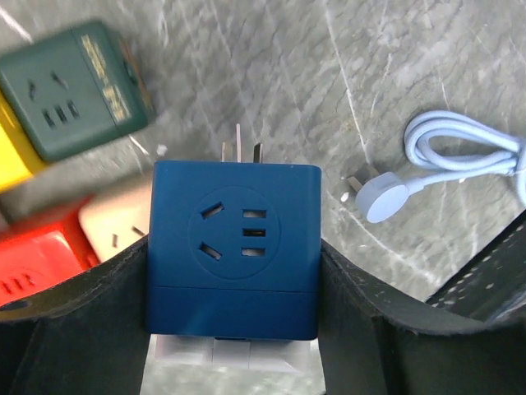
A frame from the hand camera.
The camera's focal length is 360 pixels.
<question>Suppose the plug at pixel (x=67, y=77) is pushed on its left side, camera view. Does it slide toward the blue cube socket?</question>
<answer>yes</answer>
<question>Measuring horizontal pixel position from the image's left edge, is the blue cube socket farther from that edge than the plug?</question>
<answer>yes</answer>
